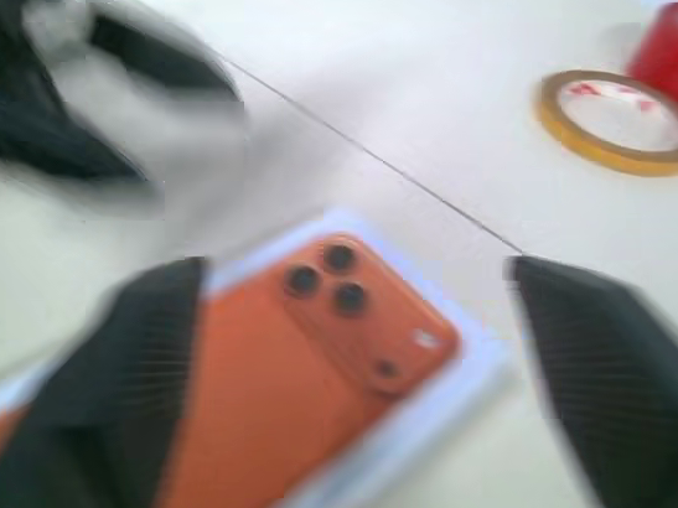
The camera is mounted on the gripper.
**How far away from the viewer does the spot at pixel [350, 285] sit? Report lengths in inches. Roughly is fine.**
8 inches.

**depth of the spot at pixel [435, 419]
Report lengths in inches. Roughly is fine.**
8 inches.

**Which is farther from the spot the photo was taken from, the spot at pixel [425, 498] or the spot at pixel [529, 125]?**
The spot at pixel [529, 125].

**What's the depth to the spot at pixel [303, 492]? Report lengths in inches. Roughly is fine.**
6 inches.

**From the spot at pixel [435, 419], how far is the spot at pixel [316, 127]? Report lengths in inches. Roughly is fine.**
8 inches.

